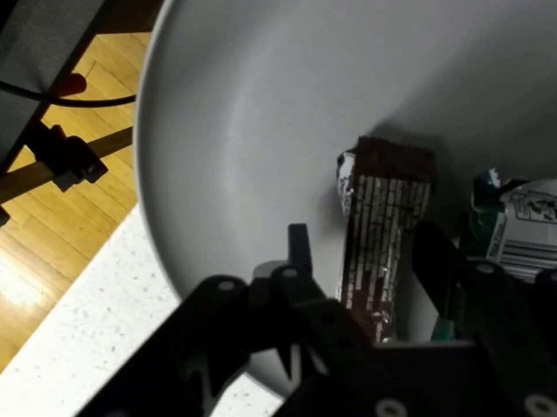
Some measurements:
Q1. At what distance from the camera does the surface at [494, 348] appear?
A1. 83 mm

Q2. Find a brown-wrapped bar and give the pixel.
A2. [382, 231]

